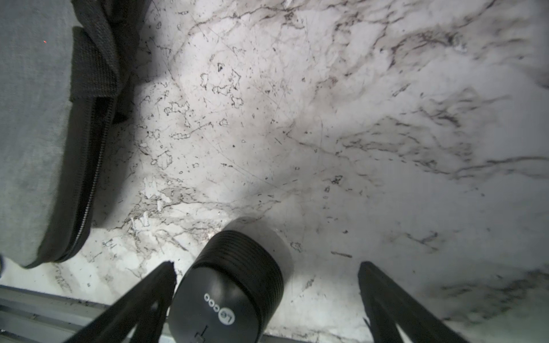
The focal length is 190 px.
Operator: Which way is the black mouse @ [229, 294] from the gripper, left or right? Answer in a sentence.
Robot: Horizontally, the black mouse @ [229, 294] is offset from the gripper to the left.
